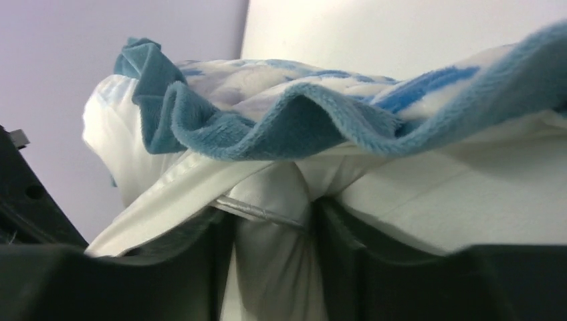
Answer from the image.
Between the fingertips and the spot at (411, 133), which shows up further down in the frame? the fingertips
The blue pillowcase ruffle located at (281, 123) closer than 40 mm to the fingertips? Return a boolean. false
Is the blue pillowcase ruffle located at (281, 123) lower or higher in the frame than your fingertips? higher
